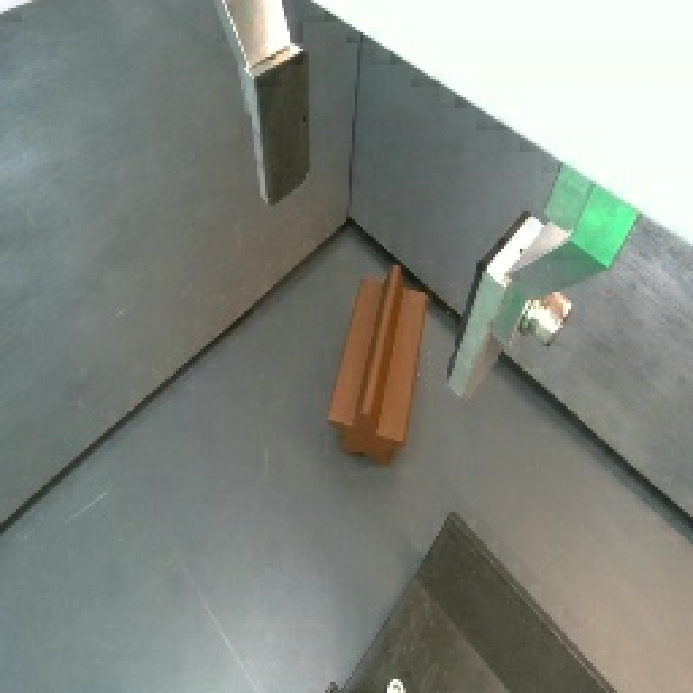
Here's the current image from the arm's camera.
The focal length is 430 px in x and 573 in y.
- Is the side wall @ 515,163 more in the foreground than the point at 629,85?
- No
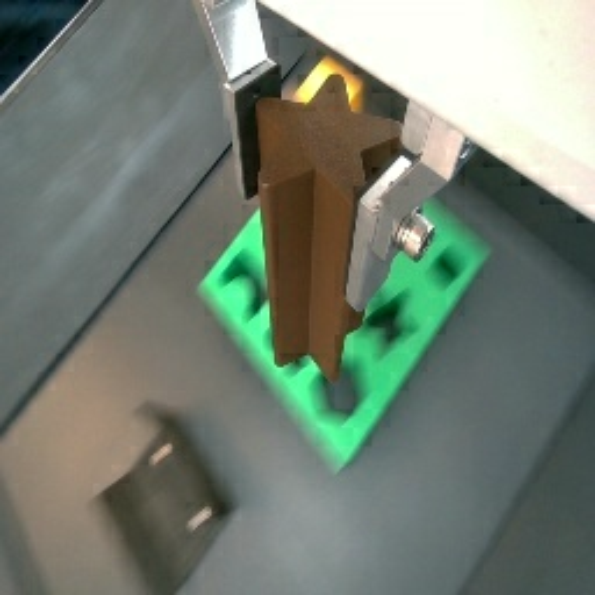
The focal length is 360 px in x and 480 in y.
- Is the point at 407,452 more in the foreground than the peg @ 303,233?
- No
